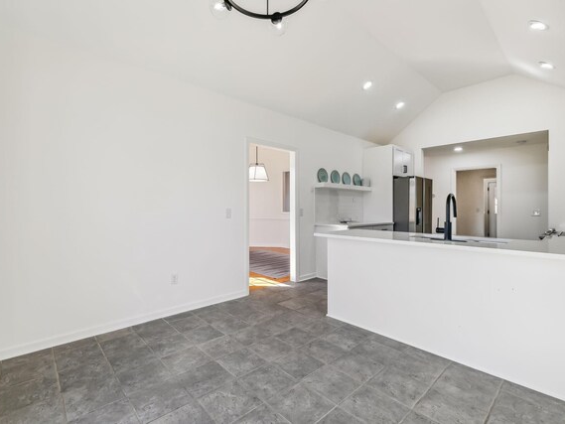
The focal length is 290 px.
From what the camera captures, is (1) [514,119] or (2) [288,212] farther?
(2) [288,212]

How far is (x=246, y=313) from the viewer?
321 cm

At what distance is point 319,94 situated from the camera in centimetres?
422

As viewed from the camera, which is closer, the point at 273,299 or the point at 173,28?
the point at 173,28

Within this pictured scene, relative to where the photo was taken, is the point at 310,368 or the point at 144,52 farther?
the point at 144,52

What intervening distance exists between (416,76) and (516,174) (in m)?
3.19

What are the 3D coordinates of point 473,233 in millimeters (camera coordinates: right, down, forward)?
(5197, 599, 8018)

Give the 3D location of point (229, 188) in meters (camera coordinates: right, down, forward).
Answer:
(-0.69, -0.31, 3.66)

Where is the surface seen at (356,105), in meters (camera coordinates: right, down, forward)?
(1.23, -1.76, 4.79)

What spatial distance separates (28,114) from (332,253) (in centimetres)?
304

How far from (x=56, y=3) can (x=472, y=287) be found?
388 cm

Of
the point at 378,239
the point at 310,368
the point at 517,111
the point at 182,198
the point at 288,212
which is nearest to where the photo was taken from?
the point at 310,368

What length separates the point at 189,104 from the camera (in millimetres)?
3275

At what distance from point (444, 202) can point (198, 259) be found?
6.09 meters

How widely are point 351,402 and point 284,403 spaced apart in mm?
402

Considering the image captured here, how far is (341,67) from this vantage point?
12.7 ft

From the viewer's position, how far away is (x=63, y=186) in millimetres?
2453

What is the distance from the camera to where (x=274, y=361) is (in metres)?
2.19

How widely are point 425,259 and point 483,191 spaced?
7194 millimetres

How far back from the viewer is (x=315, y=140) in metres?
4.89

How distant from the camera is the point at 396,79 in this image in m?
4.57

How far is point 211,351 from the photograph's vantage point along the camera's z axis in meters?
2.35

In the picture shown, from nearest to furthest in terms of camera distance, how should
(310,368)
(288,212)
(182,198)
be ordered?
(310,368) < (182,198) < (288,212)
